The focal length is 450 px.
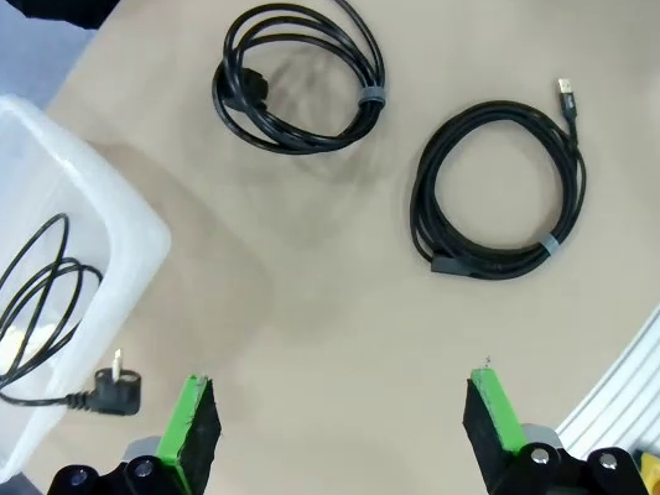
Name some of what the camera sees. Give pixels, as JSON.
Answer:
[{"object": "grey band", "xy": [370, 97]}, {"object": "stored cable", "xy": [34, 309]}]

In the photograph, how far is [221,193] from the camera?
378 mm

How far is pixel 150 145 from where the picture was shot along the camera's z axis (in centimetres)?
38.3

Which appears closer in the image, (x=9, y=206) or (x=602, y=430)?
(x=9, y=206)

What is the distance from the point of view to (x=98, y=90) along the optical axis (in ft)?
1.271

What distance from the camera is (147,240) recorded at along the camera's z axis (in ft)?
1.023

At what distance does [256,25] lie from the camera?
32.5 centimetres

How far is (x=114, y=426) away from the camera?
41.0 cm

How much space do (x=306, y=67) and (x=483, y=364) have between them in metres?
0.295

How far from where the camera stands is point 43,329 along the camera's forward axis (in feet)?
1.321

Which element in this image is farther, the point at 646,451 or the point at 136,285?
the point at 646,451

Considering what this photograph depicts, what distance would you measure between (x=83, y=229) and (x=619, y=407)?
26.46 inches

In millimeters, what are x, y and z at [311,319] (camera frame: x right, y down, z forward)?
(-16, 61, 375)

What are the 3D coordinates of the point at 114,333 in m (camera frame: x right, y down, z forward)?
(-0.202, 0.079, 0.383)

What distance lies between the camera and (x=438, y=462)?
370mm

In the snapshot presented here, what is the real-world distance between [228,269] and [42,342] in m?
0.235

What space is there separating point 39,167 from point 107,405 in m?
0.251

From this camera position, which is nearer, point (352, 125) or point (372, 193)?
point (352, 125)
